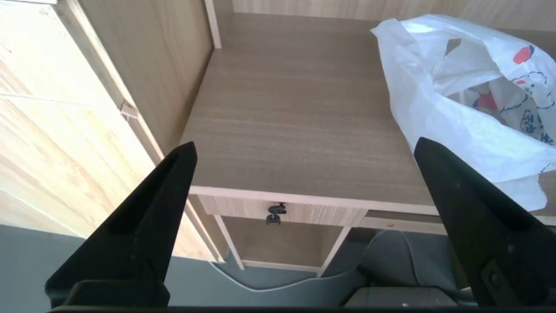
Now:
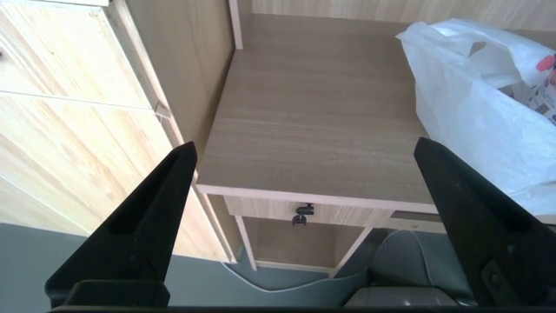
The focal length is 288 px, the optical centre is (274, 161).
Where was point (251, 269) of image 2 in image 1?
[239, 268]
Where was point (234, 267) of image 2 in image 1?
[221, 266]
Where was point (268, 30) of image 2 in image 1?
[248, 29]
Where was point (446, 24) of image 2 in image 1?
[420, 20]
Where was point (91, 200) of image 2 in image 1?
[72, 199]
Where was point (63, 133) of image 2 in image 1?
[34, 132]
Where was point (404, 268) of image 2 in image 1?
[392, 267]
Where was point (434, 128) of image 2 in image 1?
[408, 126]
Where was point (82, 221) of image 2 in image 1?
[66, 220]
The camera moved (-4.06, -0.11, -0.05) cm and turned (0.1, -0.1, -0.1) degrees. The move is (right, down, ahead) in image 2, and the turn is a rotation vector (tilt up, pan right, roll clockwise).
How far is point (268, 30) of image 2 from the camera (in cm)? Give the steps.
Match in image 1: (248, 29)
Lens distortion: small
Corrected for the turn = (248, 29) rotated by (-0.1, 0.1, 0.1) degrees = (249, 30)
Disparity in x = 249 - 268 = -19 px
Pixels from centre = 249 - 274 = -25 px
Depth = (focal length × move right - pixels from centre × move ahead) / disparity = (288 × (-4.06) - (-25) × (-0.05)) / (-19) = (-1169.28 - 1.25) / (-19) = -1170.53 / (-19) = 61.6 cm
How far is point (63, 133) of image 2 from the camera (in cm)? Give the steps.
Match in image 1: (34, 132)
Lens distortion: small
Corrected for the turn = (34, 132) rotated by (-0.1, 0.1, 0.1) degrees = (35, 132)
Disparity in x = 35 - 63 = -28 px
Pixels from centre = 35 - 274 = -239 px
Depth = (focal length × move right - pixels from centre × move ahead) / disparity = (288 × (-4.06) - (-239) × (-0.05)) / (-28) = (-1169.28 - 11.95) / (-28) = -1181.23 / (-28) = 42.2 cm
